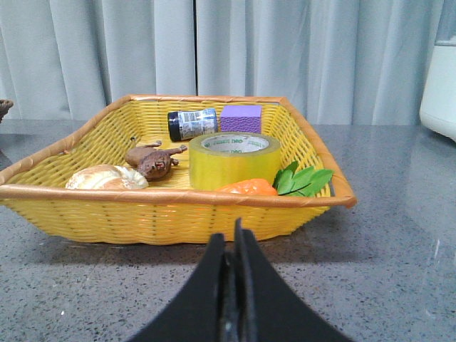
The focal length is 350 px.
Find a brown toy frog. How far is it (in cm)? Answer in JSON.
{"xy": [151, 160], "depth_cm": 42.4}
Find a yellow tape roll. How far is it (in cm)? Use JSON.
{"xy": [234, 159], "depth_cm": 37.4}
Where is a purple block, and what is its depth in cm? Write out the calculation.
Location: (239, 117)
Edges: (220, 118), (261, 118)
Size in pixels = 261 − 220 = 41 px
Physical size ≈ 5.9 cm
Distance = focal length × physical size / size in pixels = 350 × 5.9 / 41 = 50.4 cm
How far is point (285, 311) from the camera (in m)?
0.070
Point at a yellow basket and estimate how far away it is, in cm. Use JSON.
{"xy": [177, 213], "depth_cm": 27.1}
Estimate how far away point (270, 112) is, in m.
0.612
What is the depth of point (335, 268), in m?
0.286
